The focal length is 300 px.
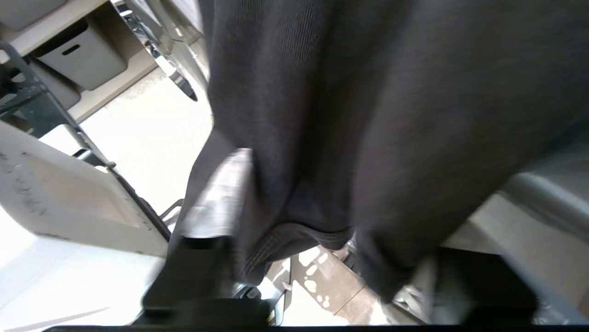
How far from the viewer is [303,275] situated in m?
1.26

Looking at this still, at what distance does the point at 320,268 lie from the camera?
1262 millimetres

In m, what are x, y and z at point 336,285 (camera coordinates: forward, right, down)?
(1.241, 0.163, 0.495)

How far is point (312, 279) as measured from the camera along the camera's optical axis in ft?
4.12

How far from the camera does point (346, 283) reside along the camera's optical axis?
1240 millimetres

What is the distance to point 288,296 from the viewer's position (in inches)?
48.65

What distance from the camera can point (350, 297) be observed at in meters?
1.23

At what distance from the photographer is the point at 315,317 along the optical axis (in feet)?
3.98

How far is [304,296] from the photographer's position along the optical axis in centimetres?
123.8

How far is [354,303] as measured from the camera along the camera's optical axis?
1.22m
